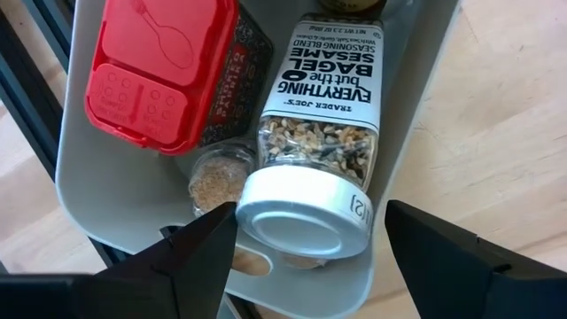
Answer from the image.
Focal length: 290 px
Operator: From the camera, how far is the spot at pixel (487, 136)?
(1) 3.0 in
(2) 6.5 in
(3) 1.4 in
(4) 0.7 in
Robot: 2
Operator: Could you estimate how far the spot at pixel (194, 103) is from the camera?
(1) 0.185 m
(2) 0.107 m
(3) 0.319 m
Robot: 2
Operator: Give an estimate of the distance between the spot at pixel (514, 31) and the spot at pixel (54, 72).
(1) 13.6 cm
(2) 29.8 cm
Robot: 2
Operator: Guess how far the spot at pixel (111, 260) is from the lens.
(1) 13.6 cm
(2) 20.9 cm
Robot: 2
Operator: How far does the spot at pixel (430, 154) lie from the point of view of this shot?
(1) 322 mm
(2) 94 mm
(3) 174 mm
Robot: 3
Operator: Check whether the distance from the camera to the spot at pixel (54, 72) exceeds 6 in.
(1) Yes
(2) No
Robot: 1
